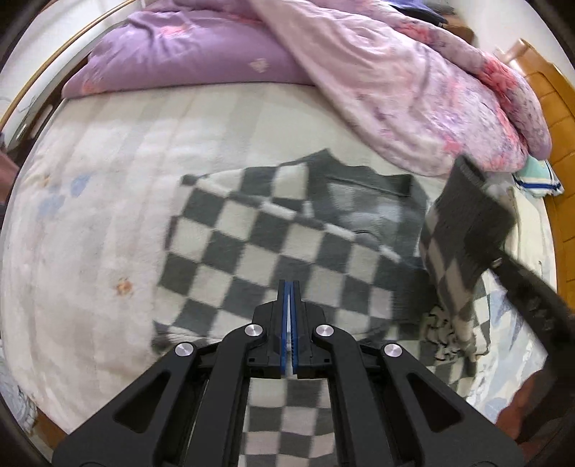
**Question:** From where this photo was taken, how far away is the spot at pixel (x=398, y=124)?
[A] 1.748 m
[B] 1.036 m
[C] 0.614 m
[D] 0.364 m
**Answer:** [D] 0.364 m

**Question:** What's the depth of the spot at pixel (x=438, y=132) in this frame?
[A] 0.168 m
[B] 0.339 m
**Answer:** [B] 0.339 m

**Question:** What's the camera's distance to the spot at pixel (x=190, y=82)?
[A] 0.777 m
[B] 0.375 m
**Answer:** [B] 0.375 m

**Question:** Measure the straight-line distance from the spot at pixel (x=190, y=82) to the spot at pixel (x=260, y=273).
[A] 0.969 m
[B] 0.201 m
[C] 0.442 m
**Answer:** [C] 0.442 m

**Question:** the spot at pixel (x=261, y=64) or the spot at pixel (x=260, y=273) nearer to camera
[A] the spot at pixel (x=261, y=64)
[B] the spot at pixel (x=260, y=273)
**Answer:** [B] the spot at pixel (x=260, y=273)

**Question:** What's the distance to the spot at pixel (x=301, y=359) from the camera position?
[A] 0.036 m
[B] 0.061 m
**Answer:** [B] 0.061 m

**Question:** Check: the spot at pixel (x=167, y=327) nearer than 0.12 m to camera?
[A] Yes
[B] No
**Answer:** [B] No

